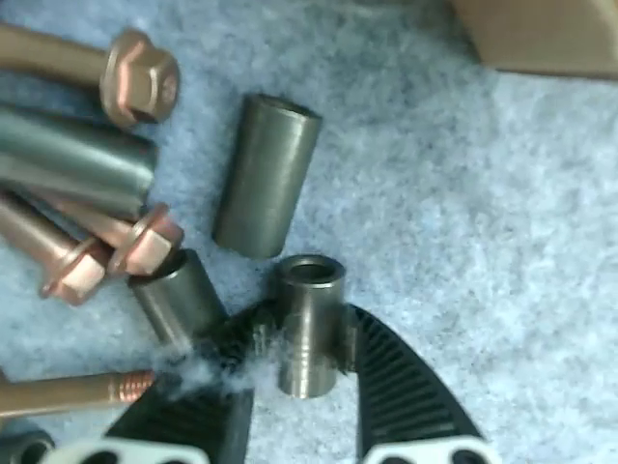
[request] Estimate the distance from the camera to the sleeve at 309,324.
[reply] ~0.101 m
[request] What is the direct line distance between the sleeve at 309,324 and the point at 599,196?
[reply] ~0.079 m
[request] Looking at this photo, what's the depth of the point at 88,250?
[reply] ~0.103 m
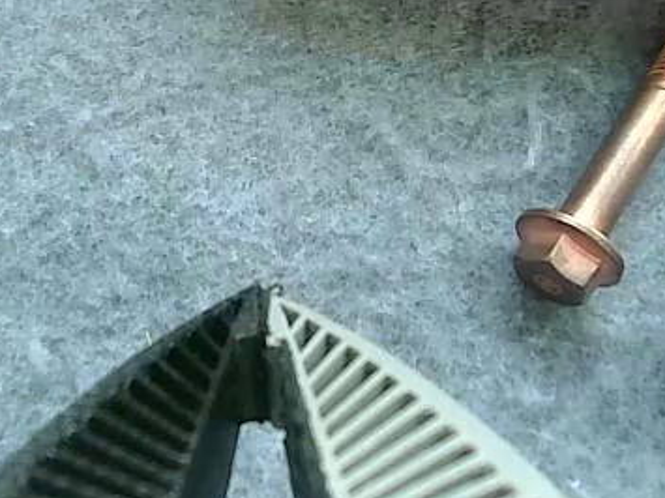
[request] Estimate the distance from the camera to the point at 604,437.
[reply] ~0.154 m
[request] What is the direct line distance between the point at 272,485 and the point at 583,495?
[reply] ~0.054 m
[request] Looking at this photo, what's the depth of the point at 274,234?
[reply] ~0.161 m
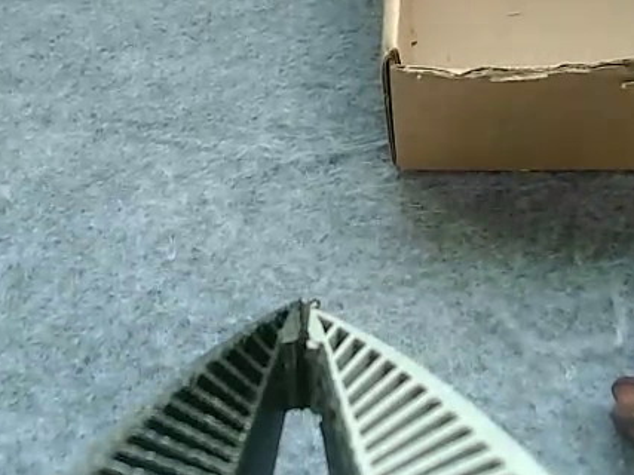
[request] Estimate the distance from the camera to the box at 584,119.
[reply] ~0.168 m
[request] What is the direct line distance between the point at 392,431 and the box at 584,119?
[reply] ~0.109 m
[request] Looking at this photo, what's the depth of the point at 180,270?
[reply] ~0.200 m
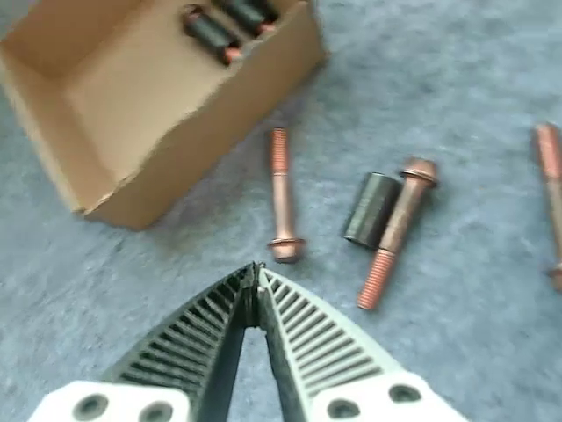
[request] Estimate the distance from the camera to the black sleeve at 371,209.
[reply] ~0.183 m
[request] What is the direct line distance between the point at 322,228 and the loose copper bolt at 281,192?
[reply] ~0.028 m
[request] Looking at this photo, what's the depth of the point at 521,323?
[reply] ~0.166 m
